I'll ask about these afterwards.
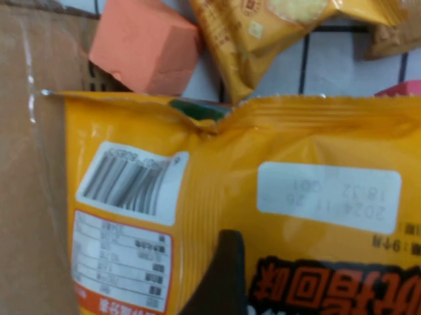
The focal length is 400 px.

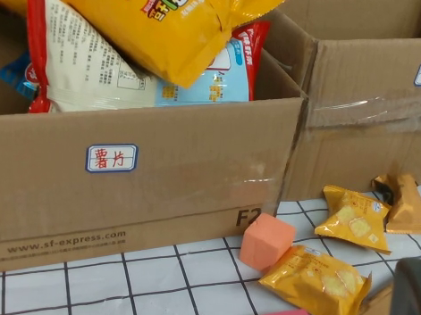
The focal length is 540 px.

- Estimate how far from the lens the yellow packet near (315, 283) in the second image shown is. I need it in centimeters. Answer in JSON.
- {"result_cm": 44.9}
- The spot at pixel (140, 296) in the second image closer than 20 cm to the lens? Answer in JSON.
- {"result": false}
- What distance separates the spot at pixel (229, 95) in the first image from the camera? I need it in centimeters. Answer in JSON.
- {"result_cm": 20.7}
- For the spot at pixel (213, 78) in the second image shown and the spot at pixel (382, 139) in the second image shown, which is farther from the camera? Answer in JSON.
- {"result": "spot at pixel (382, 139) in the second image shown"}
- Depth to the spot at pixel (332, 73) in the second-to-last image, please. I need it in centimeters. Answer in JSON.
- {"result_cm": 18.8}
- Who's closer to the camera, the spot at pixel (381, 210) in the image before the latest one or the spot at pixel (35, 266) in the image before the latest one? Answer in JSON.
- {"result": "spot at pixel (381, 210) in the image before the latest one"}
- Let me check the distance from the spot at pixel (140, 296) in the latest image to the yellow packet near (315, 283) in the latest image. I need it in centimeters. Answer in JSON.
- {"result_cm": 14.8}
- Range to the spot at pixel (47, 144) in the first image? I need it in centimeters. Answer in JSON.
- {"result_cm": 17.9}
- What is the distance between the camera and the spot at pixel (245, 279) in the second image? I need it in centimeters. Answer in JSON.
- {"result_cm": 48.7}
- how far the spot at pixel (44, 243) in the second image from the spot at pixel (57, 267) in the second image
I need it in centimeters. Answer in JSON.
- {"result_cm": 3.1}
